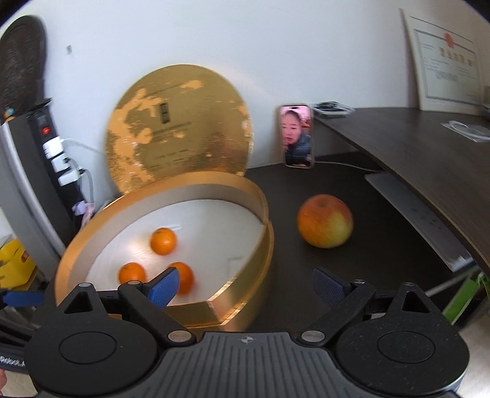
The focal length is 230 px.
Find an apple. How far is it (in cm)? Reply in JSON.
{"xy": [325, 223], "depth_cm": 29.8}
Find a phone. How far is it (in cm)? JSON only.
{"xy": [295, 118], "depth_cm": 51.8}
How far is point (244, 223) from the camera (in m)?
0.390
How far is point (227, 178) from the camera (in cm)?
42.9
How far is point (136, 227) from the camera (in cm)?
45.1
